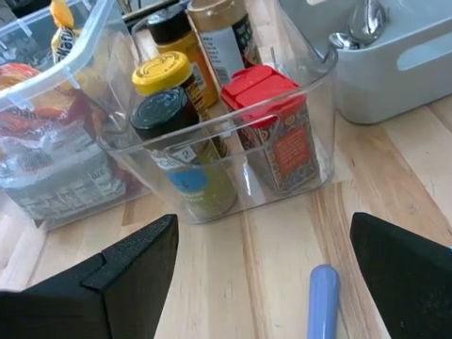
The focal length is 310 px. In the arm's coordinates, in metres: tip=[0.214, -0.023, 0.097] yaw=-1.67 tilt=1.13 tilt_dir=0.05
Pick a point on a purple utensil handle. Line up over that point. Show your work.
Purple utensil handle: at (324, 292)
Spot straight below the gripper: (307, 320)
Gap right in the image ≈ 0.013 m
Gap up in the image ≈ 0.014 m
Image right, in the arm's axes = (cos(yaw), sin(yaw)) = (cos(-1.67), sin(-1.67)) = (-0.099, -0.995)
Image up, in the arm's axes = (-sin(yaw), cos(yaw)) = (0.995, -0.099)
Move = gap right × image right + gap up × image up = 0.013 × (-0.099, -0.995) + 0.014 × (0.995, -0.099) = (0.013, -0.014) m
New position = tip + move = (0.214, -0.023) + (0.013, -0.014) = (0.227, -0.037) m
Distance to move = √(0.013² + (-0.014)²) = 0.019 m
Lined up to begin with (within 0.02 m)? 0.019 < 0.02, so yes
